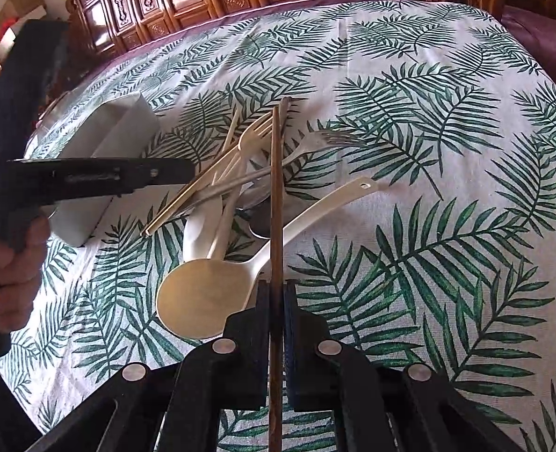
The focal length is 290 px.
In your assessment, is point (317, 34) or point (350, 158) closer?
point (350, 158)

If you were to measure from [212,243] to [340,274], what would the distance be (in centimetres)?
9.1

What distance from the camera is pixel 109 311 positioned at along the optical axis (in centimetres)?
21.0

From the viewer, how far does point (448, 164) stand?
0.641 feet

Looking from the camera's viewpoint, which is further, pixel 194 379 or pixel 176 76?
pixel 176 76

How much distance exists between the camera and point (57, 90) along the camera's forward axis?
4.224 ft

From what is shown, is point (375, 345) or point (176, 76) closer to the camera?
point (375, 345)

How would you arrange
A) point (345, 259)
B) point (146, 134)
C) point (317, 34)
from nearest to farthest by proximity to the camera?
point (345, 259) → point (146, 134) → point (317, 34)

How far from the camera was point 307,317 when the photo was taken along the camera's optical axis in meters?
0.097

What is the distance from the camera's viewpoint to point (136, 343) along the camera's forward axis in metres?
0.187

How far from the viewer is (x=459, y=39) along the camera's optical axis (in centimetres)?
29.6

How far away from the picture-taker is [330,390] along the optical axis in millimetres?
68

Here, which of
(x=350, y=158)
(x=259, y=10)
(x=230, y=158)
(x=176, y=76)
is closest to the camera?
(x=350, y=158)

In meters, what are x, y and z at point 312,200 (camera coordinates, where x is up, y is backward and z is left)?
(0.019, -0.214, -0.026)

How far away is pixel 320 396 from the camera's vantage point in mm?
67

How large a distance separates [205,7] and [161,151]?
1220mm

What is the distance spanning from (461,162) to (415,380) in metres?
0.193

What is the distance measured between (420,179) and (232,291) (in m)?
0.157

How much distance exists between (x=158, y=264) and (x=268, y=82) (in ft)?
0.831

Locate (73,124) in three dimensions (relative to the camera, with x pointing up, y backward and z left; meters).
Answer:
(0.240, -0.529, 0.490)

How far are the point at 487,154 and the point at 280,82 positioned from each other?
0.248m

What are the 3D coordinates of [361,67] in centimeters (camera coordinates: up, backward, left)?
(18.9, -29.8, -10.1)

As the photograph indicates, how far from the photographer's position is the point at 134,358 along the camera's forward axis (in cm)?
18.0
